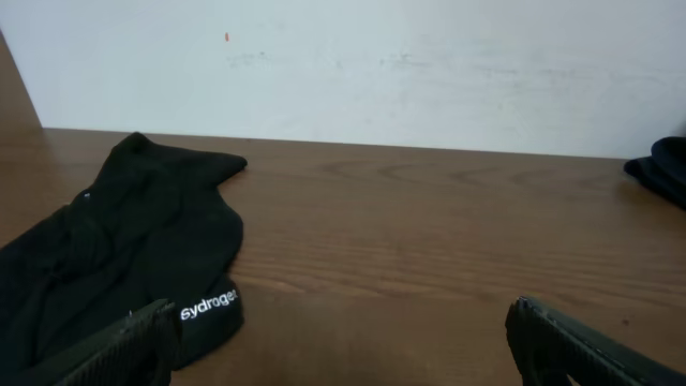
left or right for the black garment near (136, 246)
left
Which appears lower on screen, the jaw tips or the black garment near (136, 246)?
the jaw tips
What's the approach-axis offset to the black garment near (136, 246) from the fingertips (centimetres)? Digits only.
21
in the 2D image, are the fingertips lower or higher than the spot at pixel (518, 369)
higher
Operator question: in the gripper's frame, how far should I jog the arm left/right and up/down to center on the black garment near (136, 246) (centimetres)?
20 left; 12 down
